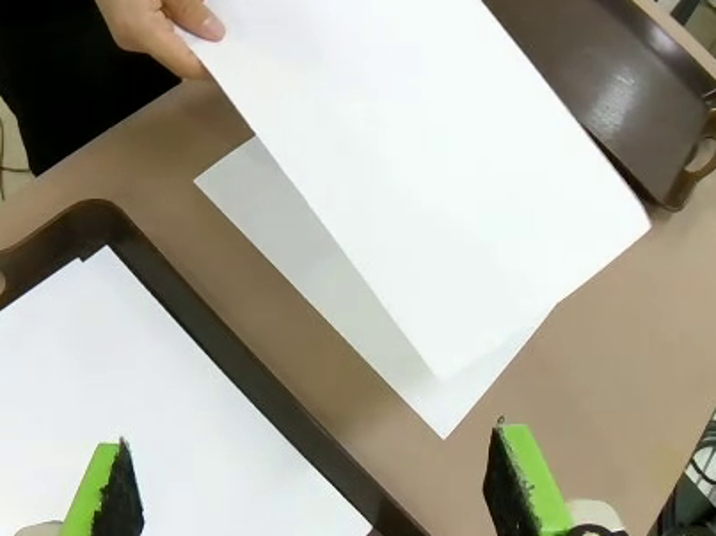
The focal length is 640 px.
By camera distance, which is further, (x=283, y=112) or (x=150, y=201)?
(x=150, y=201)

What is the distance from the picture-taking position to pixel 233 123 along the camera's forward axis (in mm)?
557

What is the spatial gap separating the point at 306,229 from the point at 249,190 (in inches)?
2.33

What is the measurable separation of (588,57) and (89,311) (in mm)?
635

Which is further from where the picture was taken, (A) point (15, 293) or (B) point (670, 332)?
(B) point (670, 332)

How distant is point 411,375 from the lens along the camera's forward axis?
0.512m

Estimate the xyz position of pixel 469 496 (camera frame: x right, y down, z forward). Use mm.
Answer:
(92, 181, 486)

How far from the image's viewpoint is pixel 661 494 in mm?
539

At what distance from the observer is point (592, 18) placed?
767 millimetres

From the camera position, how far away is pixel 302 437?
45.9cm

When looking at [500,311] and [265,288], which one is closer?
[500,311]

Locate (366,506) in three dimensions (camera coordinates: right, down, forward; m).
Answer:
(0.009, 0.178, 0.455)

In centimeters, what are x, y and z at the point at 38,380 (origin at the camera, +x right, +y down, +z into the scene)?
(-23.3, 8.3, 42.2)

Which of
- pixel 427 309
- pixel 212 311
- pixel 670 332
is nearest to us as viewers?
pixel 427 309

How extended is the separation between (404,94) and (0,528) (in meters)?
0.404

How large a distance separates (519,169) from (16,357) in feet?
1.245

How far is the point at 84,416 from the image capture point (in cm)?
42.3

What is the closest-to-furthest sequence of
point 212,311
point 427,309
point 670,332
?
point 427,309, point 212,311, point 670,332

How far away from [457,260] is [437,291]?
2.3cm

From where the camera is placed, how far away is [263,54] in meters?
0.381

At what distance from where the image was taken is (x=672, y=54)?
2.519ft

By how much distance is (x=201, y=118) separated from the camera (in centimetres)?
55.0

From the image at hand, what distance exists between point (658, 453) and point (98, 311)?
0.517m
